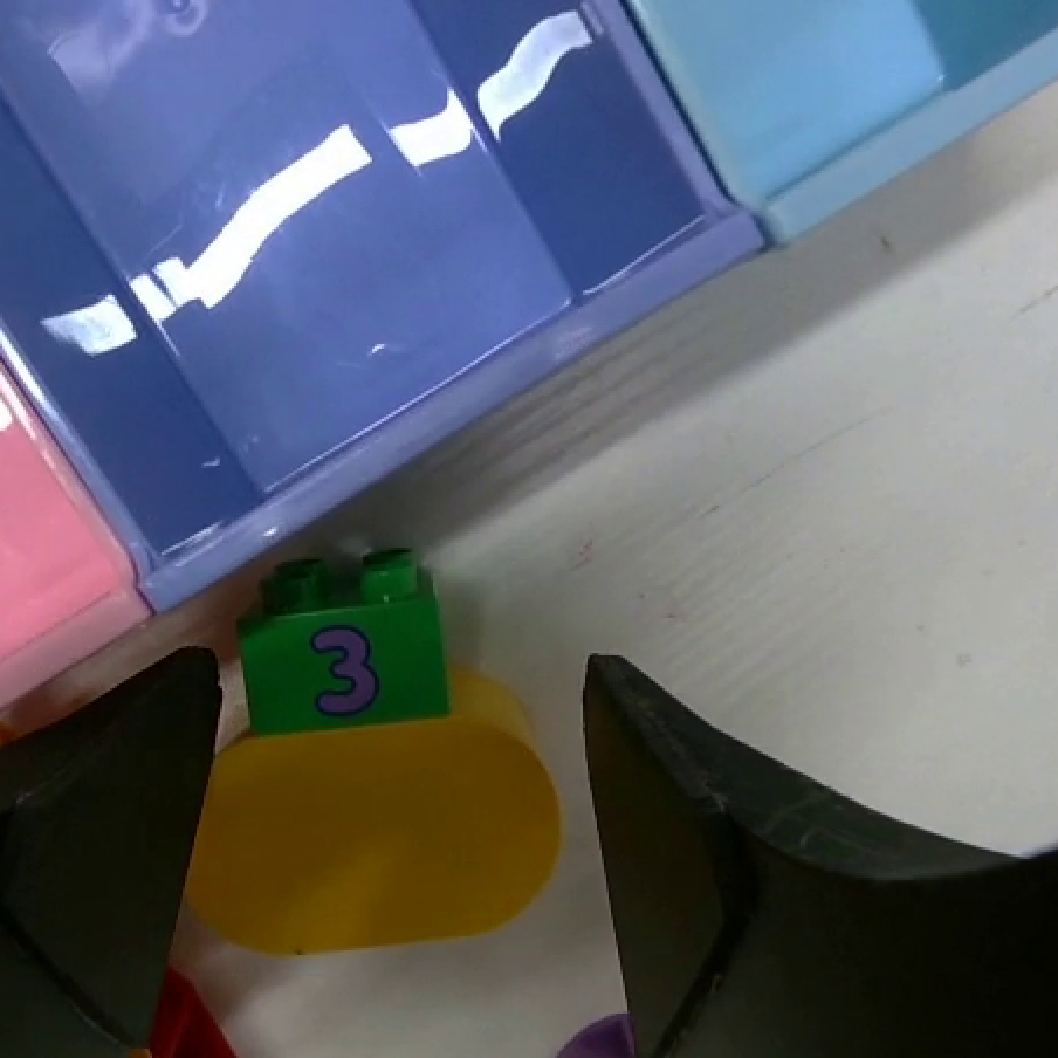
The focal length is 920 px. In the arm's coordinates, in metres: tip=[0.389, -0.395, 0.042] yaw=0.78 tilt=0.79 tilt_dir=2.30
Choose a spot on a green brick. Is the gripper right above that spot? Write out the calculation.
Green brick: pixel (345, 661)
Where the gripper would land: (396, 674)
Gap right in the image: about -0.009 m
Gap up in the image: about 0.003 m
Image right, in the arm's axes = (cos(yaw), sin(yaw)) = (cos(0.78), sin(0.78)) = (0.711, 0.703)
Image up, in the arm's axes = (-sin(yaw), cos(yaw)) = (-0.703, 0.711)
Move = gap right * image right + gap up * image up = -0.009 * (0.711, 0.703) + 0.003 * (-0.703, 0.711) = (-0.009, -0.004) m
New position = tip + move = (0.389, -0.395) + (-0.009, -0.004) = (0.380, -0.399) m
Distance to move = sqrt((-0.009)^2 + (-0.004)^2) = 0.010 m
Lined up (within 0.02 m)? 0.010 < 0.02, so yes
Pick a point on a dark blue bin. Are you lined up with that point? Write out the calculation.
Dark blue bin: pixel (307, 260)
Where the gripper would land: (396, 674)
Gap right in the image: about -0.016 m
Gap up in the image: about 0.069 m
Image right, in the arm's axes = (cos(yaw), sin(yaw)) = (cos(0.78), sin(0.78)) = (0.711, 0.703)
Image up, in the arm's axes = (-sin(yaw), cos(yaw)) = (-0.703, 0.711)
Move = gap right * image right + gap up * image up = -0.016 * (0.711, 0.703) + 0.069 * (-0.703, 0.711) = (-0.060, 0.038) m
New position = tip + move = (0.389, -0.395) + (-0.060, 0.038) = (0.329, -0.357) m
Distance to move = sqrt((-0.060)^2 + 0.038^2) = 0.071 m
Lined up (within 0.02 m)? 0.071 >= 0.02, so no
